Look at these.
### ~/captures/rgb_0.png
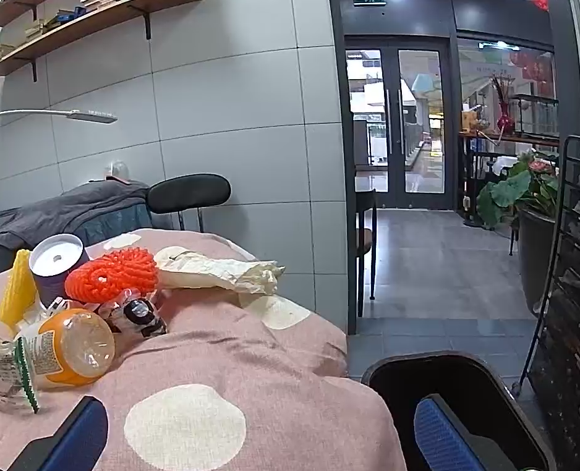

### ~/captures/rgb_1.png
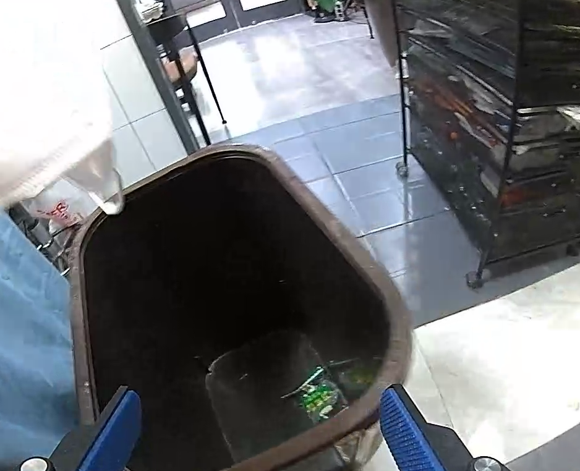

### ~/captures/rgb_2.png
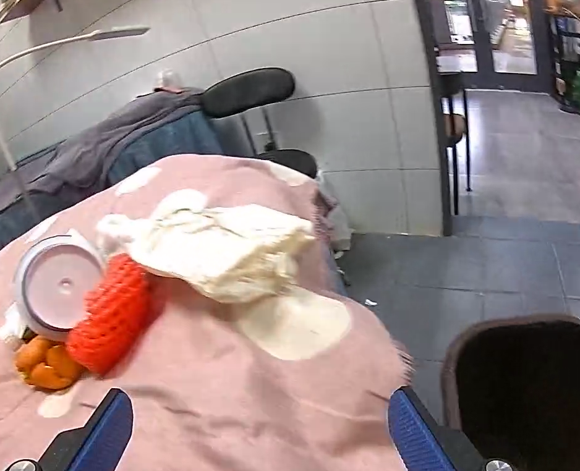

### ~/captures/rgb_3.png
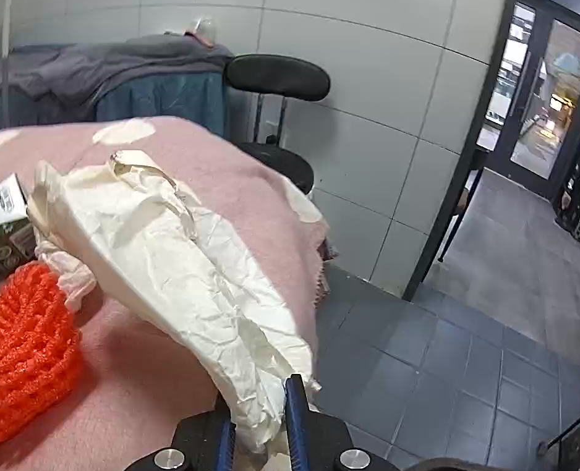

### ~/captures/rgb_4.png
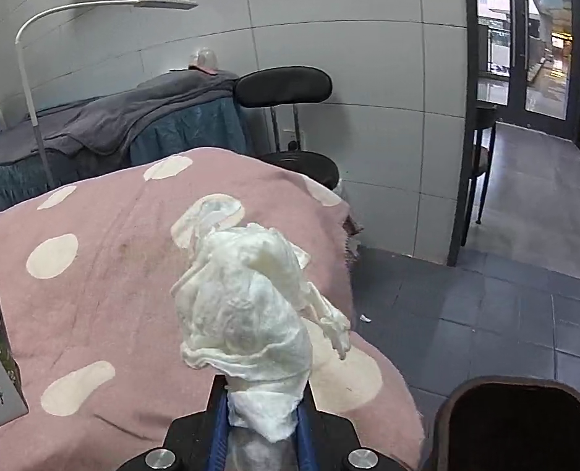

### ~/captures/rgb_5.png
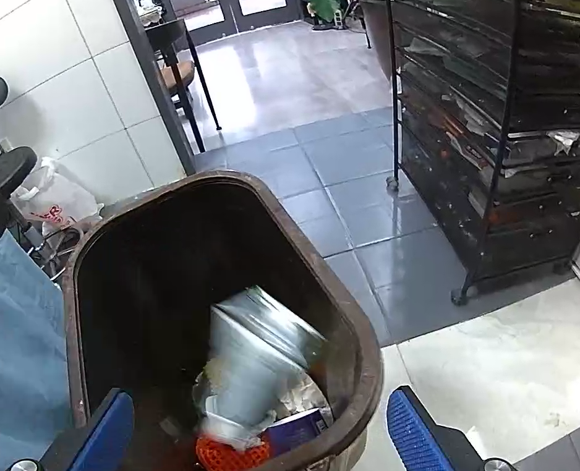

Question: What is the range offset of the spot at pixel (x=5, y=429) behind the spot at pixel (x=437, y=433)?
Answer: 0.12 m

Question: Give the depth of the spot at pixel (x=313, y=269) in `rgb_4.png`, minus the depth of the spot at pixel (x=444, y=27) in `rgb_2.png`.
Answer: -3.10 m

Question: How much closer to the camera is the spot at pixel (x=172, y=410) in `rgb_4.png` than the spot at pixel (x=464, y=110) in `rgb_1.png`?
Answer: 0.52 m

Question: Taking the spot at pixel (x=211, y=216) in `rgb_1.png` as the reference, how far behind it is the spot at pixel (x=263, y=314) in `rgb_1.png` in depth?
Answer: 0.12 m

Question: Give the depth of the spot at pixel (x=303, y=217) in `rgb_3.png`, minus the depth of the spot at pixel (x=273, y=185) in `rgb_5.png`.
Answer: -0.90 m

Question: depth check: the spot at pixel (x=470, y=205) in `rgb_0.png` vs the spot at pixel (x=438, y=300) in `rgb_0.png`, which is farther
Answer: the spot at pixel (x=470, y=205) in `rgb_0.png`

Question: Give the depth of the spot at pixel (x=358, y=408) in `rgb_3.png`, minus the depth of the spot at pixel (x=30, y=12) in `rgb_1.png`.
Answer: 0.84 m

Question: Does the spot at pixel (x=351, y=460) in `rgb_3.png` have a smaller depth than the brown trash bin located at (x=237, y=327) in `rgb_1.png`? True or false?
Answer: true

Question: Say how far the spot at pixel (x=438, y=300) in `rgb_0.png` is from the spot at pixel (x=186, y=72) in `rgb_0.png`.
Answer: 1.82 m

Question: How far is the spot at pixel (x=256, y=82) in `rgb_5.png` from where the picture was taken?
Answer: 2.45 m

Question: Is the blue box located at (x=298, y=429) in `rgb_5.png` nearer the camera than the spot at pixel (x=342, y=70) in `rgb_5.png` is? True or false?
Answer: true

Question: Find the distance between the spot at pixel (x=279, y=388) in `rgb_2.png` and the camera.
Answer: 0.17 m

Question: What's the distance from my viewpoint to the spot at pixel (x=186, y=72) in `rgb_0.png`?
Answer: 1.38 m

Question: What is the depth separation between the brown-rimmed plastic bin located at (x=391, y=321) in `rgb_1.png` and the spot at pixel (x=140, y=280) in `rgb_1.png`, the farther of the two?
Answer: 0.19 m

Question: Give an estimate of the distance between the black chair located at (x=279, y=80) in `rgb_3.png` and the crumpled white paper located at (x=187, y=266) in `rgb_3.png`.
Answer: 1.11 m

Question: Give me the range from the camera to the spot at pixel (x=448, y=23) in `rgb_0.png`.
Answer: 3.64 m

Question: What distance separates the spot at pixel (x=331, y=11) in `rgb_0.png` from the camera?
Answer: 1.23 m

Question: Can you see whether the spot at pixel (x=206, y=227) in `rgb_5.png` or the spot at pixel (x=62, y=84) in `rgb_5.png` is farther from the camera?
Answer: the spot at pixel (x=62, y=84) in `rgb_5.png`

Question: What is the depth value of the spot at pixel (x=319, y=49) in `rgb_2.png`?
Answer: 1.15 m

